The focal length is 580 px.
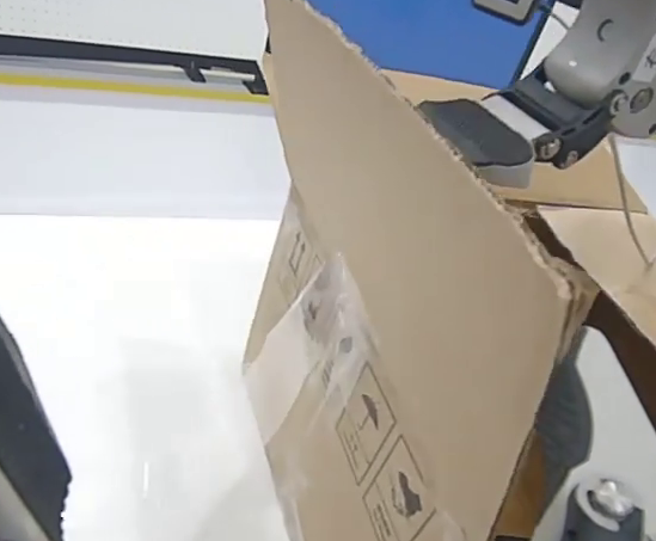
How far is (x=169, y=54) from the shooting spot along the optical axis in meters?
2.38

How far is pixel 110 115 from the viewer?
2.08 meters

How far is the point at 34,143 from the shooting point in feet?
5.86

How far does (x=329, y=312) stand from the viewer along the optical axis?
27.6 centimetres

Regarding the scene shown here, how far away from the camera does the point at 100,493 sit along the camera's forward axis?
32.1cm

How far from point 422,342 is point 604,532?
0.355 feet

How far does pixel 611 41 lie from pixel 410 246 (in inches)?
5.46

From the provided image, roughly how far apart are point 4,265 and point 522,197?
40.3 cm

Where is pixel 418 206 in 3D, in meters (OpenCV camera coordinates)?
(0.027, -0.019, 0.174)

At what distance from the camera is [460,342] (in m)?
0.17

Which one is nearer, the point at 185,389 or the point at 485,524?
the point at 485,524

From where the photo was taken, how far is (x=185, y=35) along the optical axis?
2.35 metres

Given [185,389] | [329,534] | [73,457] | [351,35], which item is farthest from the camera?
[351,35]

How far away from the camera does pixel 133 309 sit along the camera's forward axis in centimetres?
44.6

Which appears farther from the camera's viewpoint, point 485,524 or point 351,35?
point 351,35

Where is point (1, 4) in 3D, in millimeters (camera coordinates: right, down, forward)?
(-1181, -972, 1989)

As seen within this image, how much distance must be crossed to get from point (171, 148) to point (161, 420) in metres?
1.78

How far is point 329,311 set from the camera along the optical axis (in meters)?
0.28

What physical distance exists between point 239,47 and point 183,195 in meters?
1.00

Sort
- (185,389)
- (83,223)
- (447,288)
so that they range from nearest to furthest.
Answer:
(447,288)
(185,389)
(83,223)

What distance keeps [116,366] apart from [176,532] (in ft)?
0.43

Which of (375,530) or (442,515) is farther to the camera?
(375,530)

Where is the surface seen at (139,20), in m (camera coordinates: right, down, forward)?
(-0.745, -0.992, 2.235)
